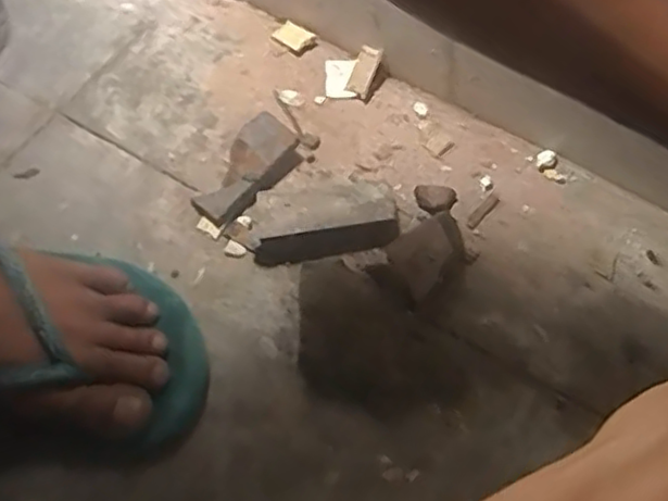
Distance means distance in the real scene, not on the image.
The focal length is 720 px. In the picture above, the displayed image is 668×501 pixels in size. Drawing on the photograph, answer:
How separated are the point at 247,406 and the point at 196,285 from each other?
9.0cm

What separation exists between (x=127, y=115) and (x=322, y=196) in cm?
17.6

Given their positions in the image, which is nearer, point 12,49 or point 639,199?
point 639,199

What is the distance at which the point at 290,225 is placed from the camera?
0.45 metres

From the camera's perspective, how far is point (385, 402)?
0.40 metres

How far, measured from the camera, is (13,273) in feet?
1.42

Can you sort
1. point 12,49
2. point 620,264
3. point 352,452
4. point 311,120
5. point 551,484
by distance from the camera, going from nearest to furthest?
1. point 551,484
2. point 352,452
3. point 620,264
4. point 311,120
5. point 12,49

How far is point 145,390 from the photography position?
0.41 meters

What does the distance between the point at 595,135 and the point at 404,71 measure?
0.15m

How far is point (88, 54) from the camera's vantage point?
57.1cm

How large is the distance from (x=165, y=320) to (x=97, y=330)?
3.8 centimetres

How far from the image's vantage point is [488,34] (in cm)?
29.3

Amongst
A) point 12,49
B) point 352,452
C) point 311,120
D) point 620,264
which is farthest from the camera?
point 12,49

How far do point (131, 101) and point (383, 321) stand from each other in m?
0.27

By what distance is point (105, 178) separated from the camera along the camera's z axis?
1.680 feet

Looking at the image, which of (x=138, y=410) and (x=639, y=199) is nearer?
(x=138, y=410)

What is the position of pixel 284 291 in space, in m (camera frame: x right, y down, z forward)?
(-0.031, 0.026, 0.457)

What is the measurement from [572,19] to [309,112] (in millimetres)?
274

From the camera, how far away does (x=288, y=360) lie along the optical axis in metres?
0.43

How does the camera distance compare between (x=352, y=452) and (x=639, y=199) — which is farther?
(x=639, y=199)

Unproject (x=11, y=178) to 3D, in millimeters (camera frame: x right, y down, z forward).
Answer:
(-228, -51, 526)

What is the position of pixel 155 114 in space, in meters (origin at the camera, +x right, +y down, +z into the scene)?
(-0.131, -0.101, 0.538)

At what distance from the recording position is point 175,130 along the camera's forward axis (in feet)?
1.73
